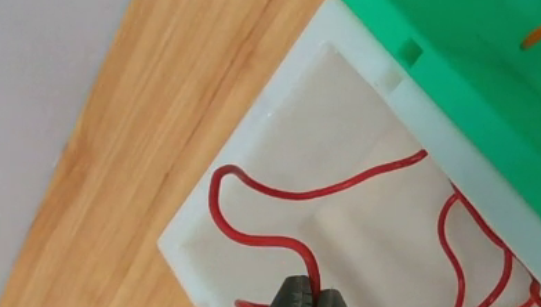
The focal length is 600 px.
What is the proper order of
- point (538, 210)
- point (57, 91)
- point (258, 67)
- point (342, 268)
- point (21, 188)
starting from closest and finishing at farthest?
point (538, 210) → point (342, 268) → point (258, 67) → point (57, 91) → point (21, 188)

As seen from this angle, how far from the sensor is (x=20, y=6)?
34.4 cm

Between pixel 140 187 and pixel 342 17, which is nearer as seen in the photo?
pixel 342 17

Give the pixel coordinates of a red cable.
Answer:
(302, 192)

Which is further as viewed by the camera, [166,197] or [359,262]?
[166,197]

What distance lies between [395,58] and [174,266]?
0.119 meters

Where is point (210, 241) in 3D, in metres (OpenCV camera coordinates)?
(-0.023, 0.035, 0.235)

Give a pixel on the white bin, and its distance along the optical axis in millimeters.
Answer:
(199, 248), 233 millimeters

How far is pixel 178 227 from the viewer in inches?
9.16

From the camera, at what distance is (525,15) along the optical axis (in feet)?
0.717

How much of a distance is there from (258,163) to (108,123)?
0.667 ft

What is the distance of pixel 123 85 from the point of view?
384 mm

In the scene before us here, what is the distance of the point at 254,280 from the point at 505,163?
4.79 inches

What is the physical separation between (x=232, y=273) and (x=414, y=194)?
3.29 inches

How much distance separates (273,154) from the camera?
220 millimetres

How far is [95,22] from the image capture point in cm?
37.8

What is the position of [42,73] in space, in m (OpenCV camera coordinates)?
(-0.138, -0.047, 0.380)

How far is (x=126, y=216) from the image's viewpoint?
38.5 cm

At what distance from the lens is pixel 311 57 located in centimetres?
19.2
